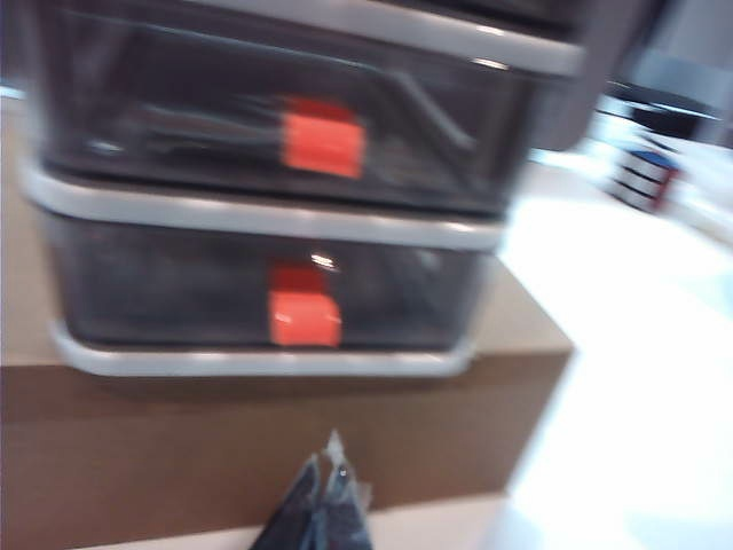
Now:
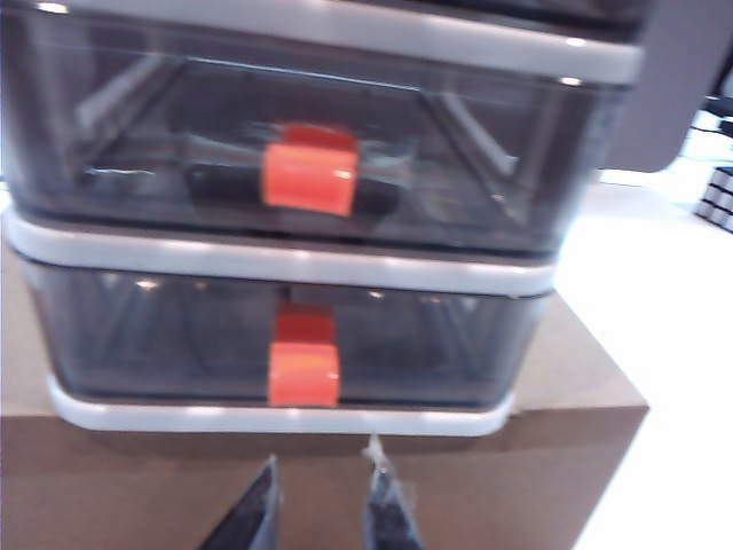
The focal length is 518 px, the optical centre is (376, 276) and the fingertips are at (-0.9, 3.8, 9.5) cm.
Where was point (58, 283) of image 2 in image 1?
[77, 236]
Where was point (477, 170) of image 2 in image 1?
[435, 144]
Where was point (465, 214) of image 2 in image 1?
[430, 181]
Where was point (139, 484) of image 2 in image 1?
[140, 427]
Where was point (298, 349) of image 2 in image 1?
[299, 298]
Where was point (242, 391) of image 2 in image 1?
[243, 337]
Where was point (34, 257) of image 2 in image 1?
[59, 211]
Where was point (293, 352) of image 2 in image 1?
[296, 300]
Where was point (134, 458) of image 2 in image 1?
[137, 403]
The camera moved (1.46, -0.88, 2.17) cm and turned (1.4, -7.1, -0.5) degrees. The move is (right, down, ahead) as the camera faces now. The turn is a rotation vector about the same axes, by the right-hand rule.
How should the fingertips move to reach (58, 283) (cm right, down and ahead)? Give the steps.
Match in image 1: (77, 236)
Lens distortion: small
With the camera's turn undone = (77, 236) rotated by (-1.4, 7.1, 0.5) degrees = (158, 249)
Shift in x = 158 - 58 = 100 px
Pixels from centre = 158 - 376 = -218 px
Depth = (focal length · move right - pixels from centre · move ahead) / shift = (518 · 1.46 - (-218) · 2.17) / 100 = (756.28 - (-473.06)) / 100 = 1229.34 / 100 = 12.3 cm
Right of the camera = (x - centre x) · depth / focal length = (58 - 376) · 12.3 / 518 = -7.6 cm
Down from the camera = (y - centre y) · depth / focal length = (283 - 276) · 12.3 / 518 = 0.2 cm
Offset = (right, down, depth) - fingertips = (-7.6, 0.2, 12.3) - (-0.9, 3.8, 9.5) = (-6.7, -3.6, 2.8) cm
If I closed now, would that point be between the fingertips? no
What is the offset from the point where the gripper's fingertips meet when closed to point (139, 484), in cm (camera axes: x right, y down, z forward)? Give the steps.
Match in image 1: (140, 427)
Lens distortion: small
With the camera's turn undone = (140, 427) rotated by (-1.4, 7.1, 0.5) degrees = (211, 432)
Shift in x = 211 - 139 = 72 px
Pixels from centre = 211 - 376 = -165 px
Depth = (focal length · move right - pixels from centre · move ahead) / shift = (518 · 1.46 - (-165) · 2.17) / 72 = (756.28 - (-358.05)) / 72 = 1114.33 / 72 = 15.5 cm
Right of the camera = (x - centre x) · depth / focal length = (139 - 376) · 15.5 / 518 = -7.1 cm
Down from the camera = (y - centre y) · depth / focal length = (484 - 276) · 15.5 / 518 = 6.2 cm
Offset = (right, down, depth) - fingertips = (-7.1, 6.2, 15.5) - (-0.9, 3.8, 9.5) = (-6.2, 2.4, 6.0) cm
If I closed now, would that point be between the fingertips? no
